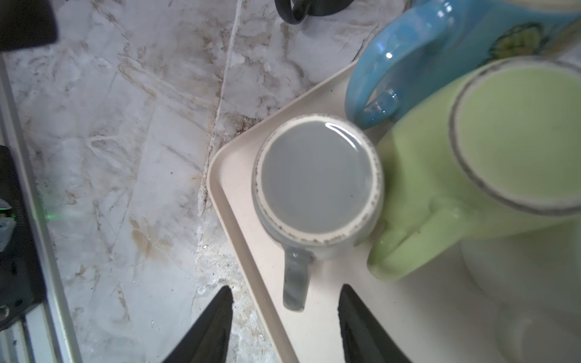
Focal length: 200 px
Q: Robot self-check: advance 30mm in gripper direction; still short of the grey mug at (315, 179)? Reply YES or NO.
A: NO
Q: vertical offset, wrist-cam image, gripper line to the grey mug
Use mm. Just the number. Count down as positive.
A: -50
Q: left or right to line up w/ the grey mug?
A: right
